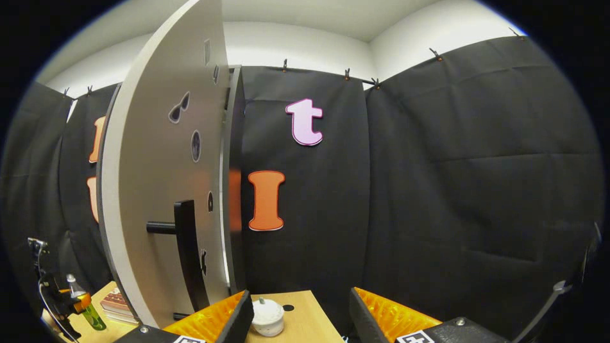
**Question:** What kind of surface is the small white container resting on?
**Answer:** It is resting on a light, wood-coloured surface.

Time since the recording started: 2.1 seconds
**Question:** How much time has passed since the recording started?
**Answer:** 2.1 seconds have passed since the recording started.

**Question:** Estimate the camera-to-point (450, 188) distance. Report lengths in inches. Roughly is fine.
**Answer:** 10

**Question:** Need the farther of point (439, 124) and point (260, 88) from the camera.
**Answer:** point (260, 88)

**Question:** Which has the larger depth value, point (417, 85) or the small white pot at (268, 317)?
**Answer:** point (417, 85)

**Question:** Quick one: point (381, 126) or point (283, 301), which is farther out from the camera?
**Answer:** point (381, 126)

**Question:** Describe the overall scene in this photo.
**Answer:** A fisheye view shows an open, light-coloured door with a black handle, in front of black curtains decorated with large letter-like shapes. Two orange gripper fingers reach in from the bottom edge, with a small white container between them on a light wooden surface. At the lower left are a green bottle and part of some other equipment.

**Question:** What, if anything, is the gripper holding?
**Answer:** Nothing that can be seen

